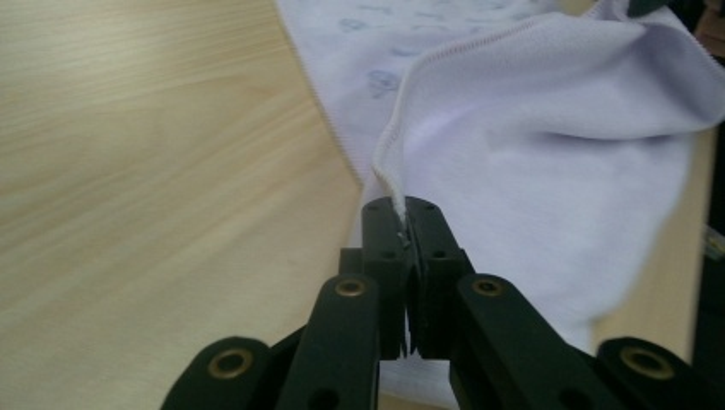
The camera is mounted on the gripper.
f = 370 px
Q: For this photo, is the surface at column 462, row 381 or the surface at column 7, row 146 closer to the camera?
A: The surface at column 462, row 381
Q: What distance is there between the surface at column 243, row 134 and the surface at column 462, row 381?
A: About 15.3 cm
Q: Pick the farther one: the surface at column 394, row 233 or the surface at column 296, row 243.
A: The surface at column 296, row 243
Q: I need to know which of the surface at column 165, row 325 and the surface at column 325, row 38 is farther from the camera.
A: The surface at column 325, row 38
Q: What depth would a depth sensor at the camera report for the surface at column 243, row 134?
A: About 18.3 cm
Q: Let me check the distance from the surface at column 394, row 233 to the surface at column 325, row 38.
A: About 19.4 cm
